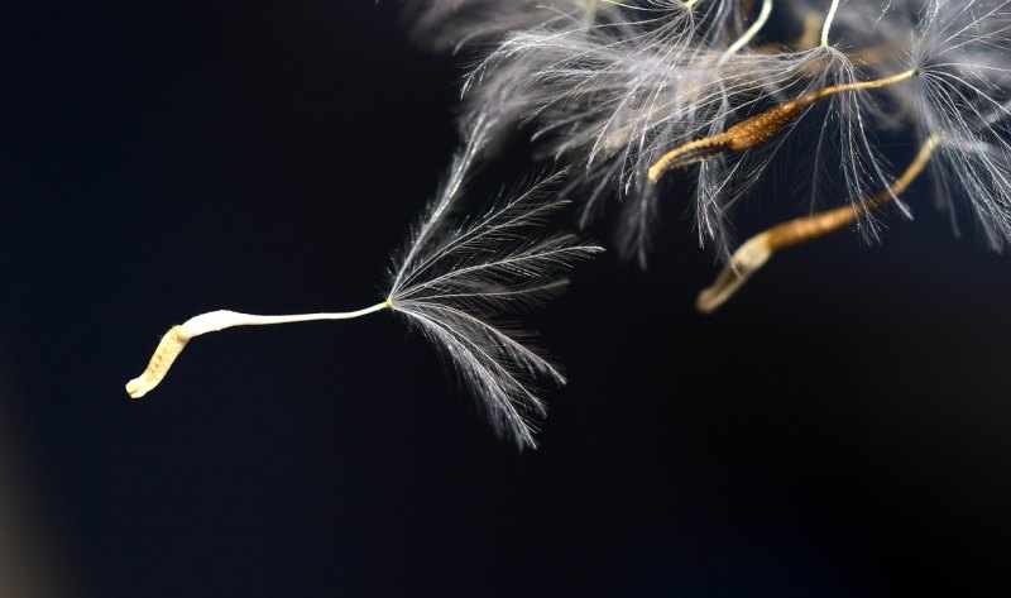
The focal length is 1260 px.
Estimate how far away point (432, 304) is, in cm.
6.4
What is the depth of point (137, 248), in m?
0.07
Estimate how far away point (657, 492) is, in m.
0.07
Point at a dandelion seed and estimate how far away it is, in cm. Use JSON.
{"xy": [456, 296], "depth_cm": 6.4}
